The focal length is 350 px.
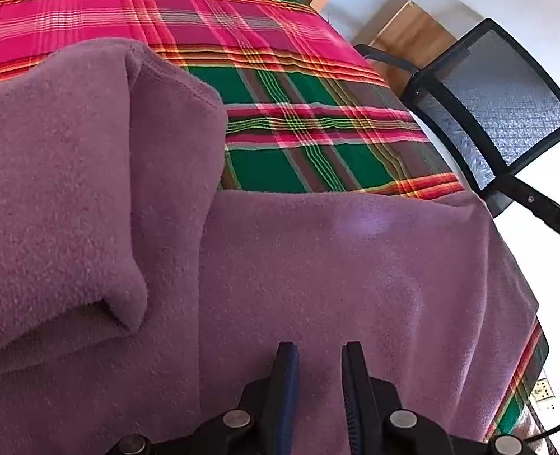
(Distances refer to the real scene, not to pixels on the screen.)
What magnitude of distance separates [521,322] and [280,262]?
200 mm

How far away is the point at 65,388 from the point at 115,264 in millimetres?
48

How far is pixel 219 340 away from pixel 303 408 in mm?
40

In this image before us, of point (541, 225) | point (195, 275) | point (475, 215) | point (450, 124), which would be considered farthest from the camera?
point (450, 124)

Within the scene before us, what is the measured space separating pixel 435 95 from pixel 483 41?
0.246m

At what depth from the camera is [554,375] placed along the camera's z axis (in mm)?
839

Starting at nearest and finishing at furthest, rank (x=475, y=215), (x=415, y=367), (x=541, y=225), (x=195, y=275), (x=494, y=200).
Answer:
1. (x=195, y=275)
2. (x=415, y=367)
3. (x=475, y=215)
4. (x=494, y=200)
5. (x=541, y=225)

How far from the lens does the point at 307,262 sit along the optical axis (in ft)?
0.486

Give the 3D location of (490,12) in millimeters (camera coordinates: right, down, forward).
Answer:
(644, -730, 796)

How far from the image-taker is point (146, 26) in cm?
20.6

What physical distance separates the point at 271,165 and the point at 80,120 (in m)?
0.118

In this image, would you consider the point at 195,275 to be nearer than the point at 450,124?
Yes

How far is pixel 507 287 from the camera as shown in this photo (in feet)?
0.709

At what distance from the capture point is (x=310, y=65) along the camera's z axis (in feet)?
0.885

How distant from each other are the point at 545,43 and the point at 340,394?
114.4 cm

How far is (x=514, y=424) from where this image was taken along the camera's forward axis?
0.161 metres

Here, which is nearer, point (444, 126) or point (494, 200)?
point (494, 200)

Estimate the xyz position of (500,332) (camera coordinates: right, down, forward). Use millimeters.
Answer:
(147, 68, 187)

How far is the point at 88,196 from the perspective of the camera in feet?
0.223

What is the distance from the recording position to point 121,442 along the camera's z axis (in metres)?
0.065

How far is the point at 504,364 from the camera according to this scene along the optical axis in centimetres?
17.3

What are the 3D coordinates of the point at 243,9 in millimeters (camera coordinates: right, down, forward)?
(-41, -211, 283)

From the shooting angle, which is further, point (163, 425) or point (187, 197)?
point (187, 197)
